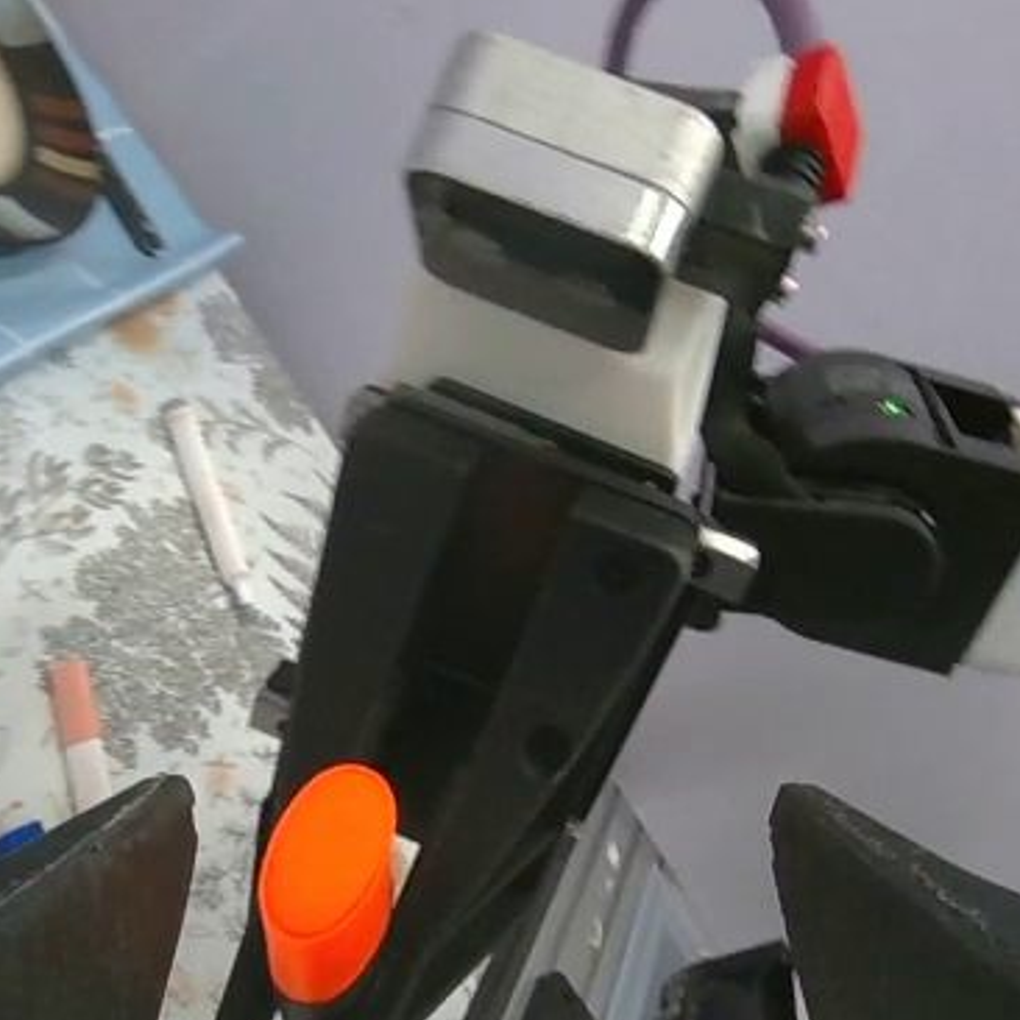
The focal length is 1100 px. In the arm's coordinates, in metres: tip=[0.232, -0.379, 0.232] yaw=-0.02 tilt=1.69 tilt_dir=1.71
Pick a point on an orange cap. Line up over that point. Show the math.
Orange cap: at (330, 856)
Where the gripper would land: (414, 841)
Gap right in the image: about -0.010 m
Gap up in the image: about -0.006 m
Image right, in the arm's axes = (cos(yaw), sin(yaw)) = (cos(-0.02), sin(-0.02)) = (1.000, -0.020)
Image up, in the arm's axes = (-sin(yaw), cos(yaw)) = (0.020, 1.000)
Move = gap right * image right + gap up * image up = -0.010 * (1.000, -0.020) + (-0.006) * (0.020, 1.000) = (-0.010, -0.006) m
New position = tip + move = (0.232, -0.379) + (-0.010, -0.006) = (0.222, -0.385) m
Length of the move = sqrt((-0.010)^2 + (-0.006)^2) = 0.012 m
Lined up before the move (within 0.02 m)? 0.012 < 0.02, so yes
